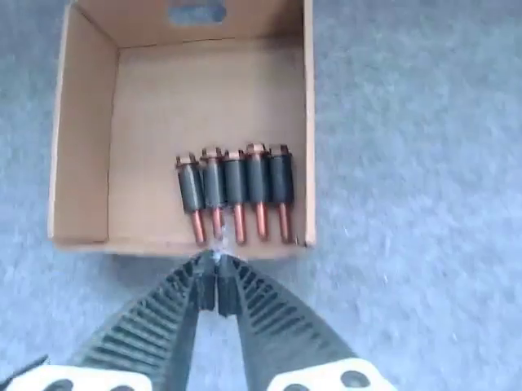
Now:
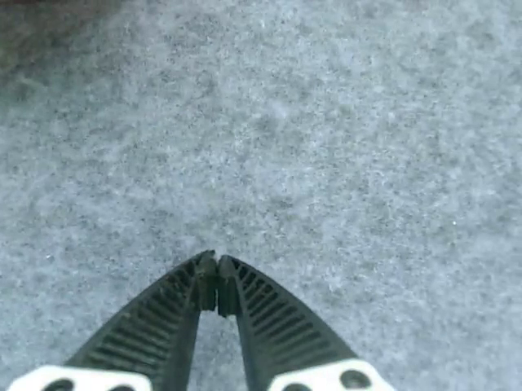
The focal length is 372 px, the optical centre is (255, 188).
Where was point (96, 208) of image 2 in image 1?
hidden
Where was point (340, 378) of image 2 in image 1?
on the gripper
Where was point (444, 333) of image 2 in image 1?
out of view
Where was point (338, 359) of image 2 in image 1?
on the gripper
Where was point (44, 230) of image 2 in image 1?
hidden
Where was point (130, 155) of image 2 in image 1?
hidden
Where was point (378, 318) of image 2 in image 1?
out of view
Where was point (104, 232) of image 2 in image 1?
hidden
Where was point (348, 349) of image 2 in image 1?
on the gripper
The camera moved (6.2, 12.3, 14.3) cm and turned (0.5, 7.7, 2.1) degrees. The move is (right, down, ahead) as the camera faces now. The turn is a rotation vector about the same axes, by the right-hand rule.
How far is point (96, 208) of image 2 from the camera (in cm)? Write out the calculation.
Same point in image 1: hidden, so can't triangulate
Depth by eye ≈ 14.4 cm
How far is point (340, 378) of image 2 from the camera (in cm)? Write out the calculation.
Same point in image 1: it moves with the camera, so can't triangulate
Depth by eye ≈ 7.4 cm
